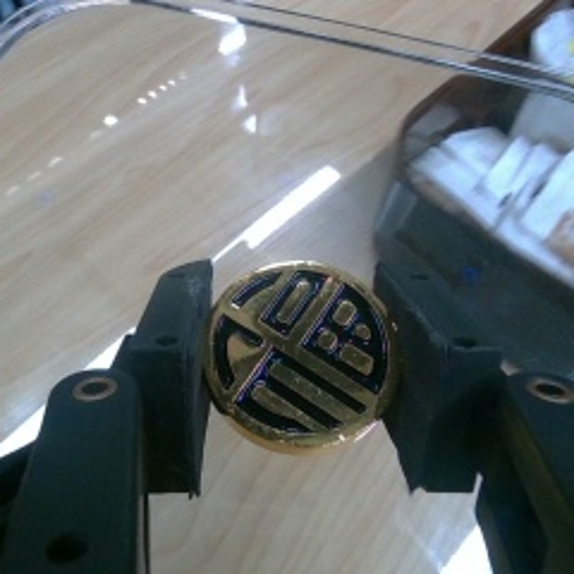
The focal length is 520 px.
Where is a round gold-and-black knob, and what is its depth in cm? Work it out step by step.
Location: (302, 355)
Endpoints: (301, 261), (301, 448)
Size in the image = 448 - 261 = 187 px
Physical size ~ 3.4 cm
Depth = focal length * physical size / size in the image = 520 * 3.4 / 187 = 9.5 cm
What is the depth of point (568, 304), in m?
0.19
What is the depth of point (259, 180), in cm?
29.6
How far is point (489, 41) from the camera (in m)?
0.36
